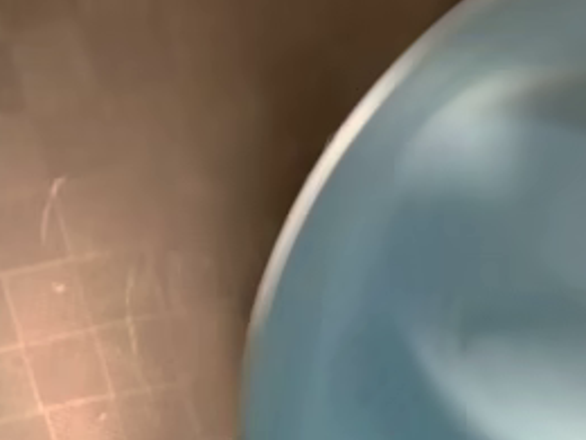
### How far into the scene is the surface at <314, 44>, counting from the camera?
Close to 12.0 centimetres.

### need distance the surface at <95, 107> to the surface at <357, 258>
Close to 4.9 centimetres.

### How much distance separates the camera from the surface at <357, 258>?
Maybe 11.5 centimetres.

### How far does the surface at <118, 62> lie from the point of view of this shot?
Depth: 12.0 centimetres.

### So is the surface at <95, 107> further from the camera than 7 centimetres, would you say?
yes

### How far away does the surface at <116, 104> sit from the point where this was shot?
Looks like 12.1 centimetres.

